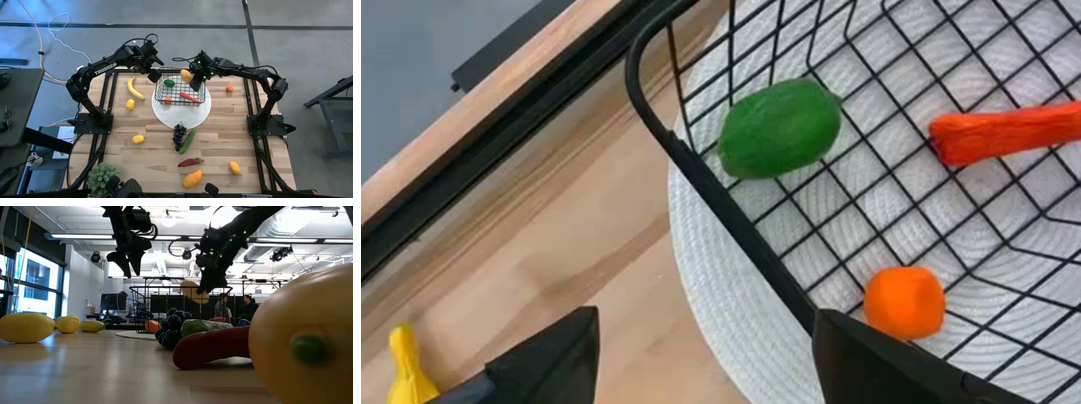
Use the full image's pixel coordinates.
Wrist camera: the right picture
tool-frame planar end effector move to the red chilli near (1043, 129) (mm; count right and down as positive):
[+185, -26]
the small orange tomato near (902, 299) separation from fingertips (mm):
189
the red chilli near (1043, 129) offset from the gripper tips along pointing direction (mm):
168
